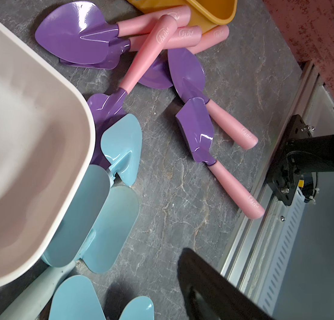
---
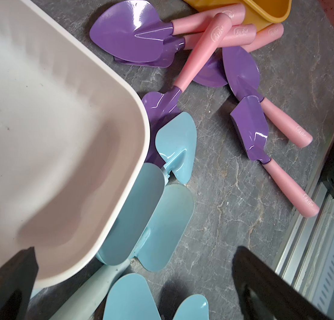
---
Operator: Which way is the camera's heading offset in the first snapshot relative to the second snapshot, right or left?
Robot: Right
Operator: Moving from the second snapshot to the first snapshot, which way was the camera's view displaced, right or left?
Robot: Right
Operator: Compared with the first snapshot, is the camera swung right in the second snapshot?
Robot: No
